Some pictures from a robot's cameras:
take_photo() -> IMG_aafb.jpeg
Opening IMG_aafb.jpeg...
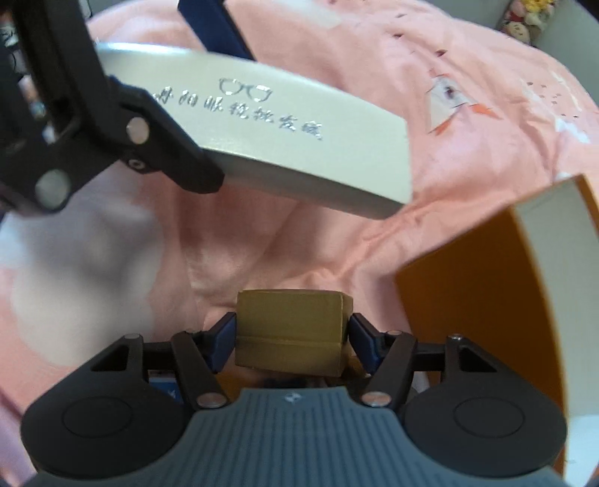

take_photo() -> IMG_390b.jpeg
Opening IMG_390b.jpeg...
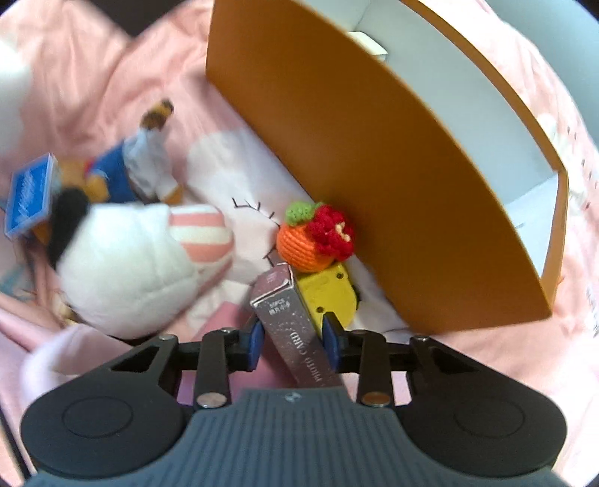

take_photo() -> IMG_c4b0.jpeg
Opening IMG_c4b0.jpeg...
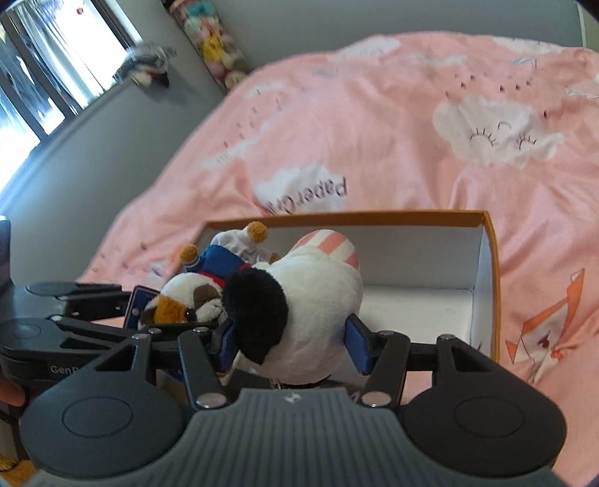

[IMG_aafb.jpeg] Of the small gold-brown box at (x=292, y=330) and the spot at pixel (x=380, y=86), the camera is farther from the spot at pixel (x=380, y=86).
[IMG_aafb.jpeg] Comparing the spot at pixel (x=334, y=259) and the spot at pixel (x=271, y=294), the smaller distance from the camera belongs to the spot at pixel (x=271, y=294).
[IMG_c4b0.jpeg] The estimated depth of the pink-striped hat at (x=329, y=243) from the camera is six inches.
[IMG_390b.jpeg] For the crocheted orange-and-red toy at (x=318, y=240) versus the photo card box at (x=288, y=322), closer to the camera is the photo card box.
